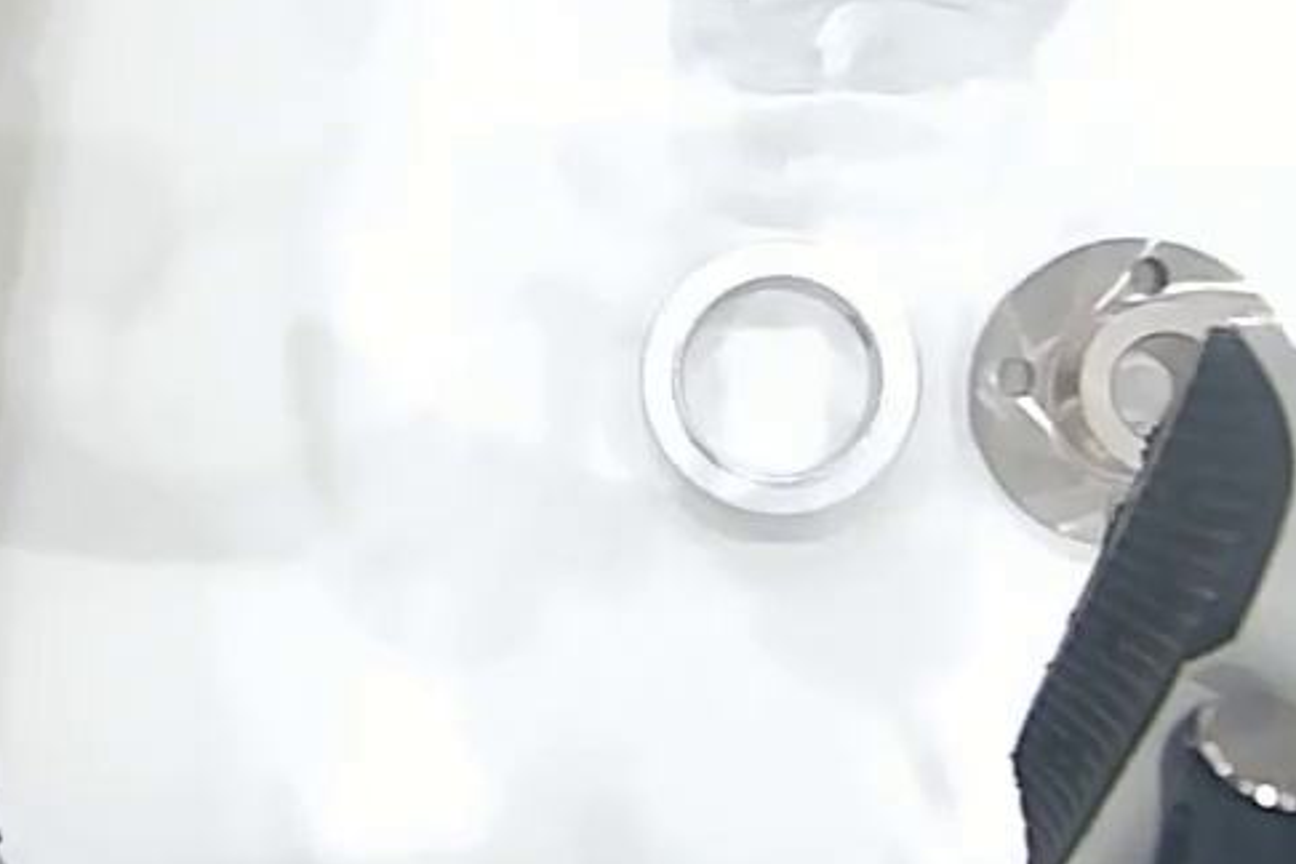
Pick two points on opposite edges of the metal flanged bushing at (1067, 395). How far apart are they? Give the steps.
Real size ≈ 5.5 cm
Edges: (998, 482), (1188, 248)
Apparent size = √((1188 - 998)² + (482 - 248)²) = 301 px
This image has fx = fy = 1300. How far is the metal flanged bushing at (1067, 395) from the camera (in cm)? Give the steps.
Depth = focal length · real size / apparent size = 1300 · 5.5 / 301 = 23.8 cm
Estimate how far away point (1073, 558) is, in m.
0.236
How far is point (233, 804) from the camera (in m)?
0.255
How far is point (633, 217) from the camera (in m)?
0.251
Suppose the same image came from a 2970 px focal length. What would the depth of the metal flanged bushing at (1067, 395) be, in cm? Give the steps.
Depth = focal length · real size / apparent size = 2970 · 5.5 / 301 = 54.3 cm
